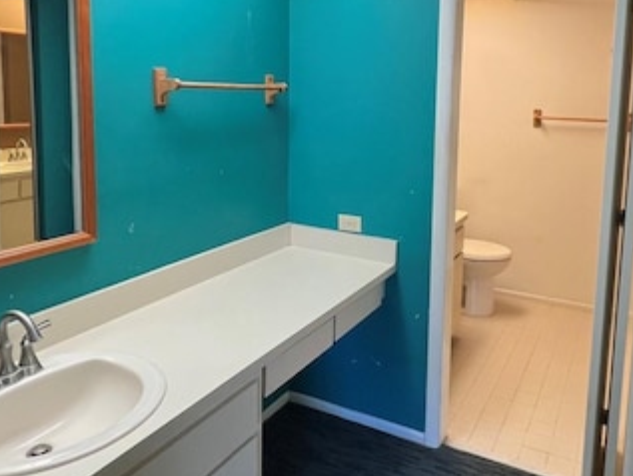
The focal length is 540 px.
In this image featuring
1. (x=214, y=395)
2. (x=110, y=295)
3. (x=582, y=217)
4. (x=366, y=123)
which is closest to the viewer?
(x=214, y=395)

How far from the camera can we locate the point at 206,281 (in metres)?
2.21

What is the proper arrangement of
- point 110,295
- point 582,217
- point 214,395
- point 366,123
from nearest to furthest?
point 214,395, point 110,295, point 366,123, point 582,217

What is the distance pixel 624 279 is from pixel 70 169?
193 centimetres

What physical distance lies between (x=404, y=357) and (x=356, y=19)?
1.48m

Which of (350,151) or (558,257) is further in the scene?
(558,257)

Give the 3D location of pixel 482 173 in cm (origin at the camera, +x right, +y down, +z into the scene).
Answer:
(128, -51, 400)

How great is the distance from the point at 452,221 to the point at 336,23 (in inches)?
38.9

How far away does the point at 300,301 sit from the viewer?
6.63 feet

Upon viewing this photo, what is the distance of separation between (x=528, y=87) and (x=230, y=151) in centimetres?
245

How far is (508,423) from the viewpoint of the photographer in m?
2.63

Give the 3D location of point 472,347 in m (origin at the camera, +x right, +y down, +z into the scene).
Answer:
(0.97, 0.64, 3.37)

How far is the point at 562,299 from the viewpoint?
12.8 feet

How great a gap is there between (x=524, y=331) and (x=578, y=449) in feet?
3.93

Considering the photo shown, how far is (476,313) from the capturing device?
3766 millimetres

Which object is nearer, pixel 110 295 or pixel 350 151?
pixel 110 295

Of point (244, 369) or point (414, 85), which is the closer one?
point (244, 369)

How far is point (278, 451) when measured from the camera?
2519mm

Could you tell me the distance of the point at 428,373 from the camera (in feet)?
7.95

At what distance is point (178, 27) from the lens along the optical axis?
1.89m

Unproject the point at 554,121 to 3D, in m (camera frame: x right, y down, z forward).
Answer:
(1.69, -0.83, 3.59)

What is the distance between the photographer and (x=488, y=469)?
2.34 metres

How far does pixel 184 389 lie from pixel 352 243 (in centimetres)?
115
